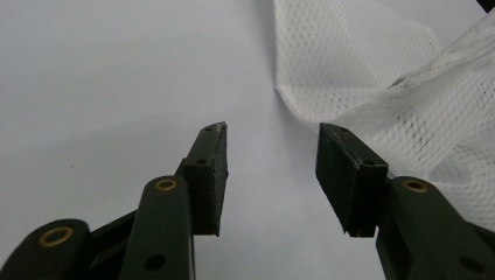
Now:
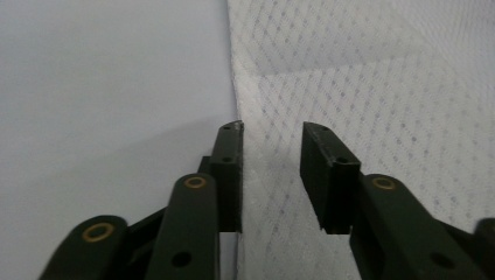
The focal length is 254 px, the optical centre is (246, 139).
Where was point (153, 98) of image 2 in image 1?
[183, 93]
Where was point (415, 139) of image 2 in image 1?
hidden
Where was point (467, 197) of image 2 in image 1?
hidden
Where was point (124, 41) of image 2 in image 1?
[169, 56]
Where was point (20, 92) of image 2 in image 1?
[105, 78]
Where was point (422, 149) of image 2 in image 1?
hidden
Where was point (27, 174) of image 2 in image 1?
[104, 125]
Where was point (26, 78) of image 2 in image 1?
[109, 70]
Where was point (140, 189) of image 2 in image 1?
[169, 146]
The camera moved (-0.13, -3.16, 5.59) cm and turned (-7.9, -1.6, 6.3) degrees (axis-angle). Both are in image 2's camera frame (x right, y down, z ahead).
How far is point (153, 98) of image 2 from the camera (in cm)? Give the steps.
Same point in image 1: (183, 93)
Lens distortion: small
Corrected for the turn = (183, 93) rotated by (7.9, 1.6, -6.3) degrees = (182, 63)
Parallax in y = 63 - 98 = -35 px
Pixels from centre = 63 - 139 = -76 px
Depth = (focal length × move down - pixels from centre × move ahead) / parallax = (254 × (-3.16) - (-76) × 5.59) / (-35) = (-802.64 - (-424.84)) / (-35) = -377.8 / (-35) = 10.8 cm
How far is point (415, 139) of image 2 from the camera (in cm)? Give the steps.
Same point in image 1: hidden, so can't triangulate
Estimated depth ≈ 15.0 cm
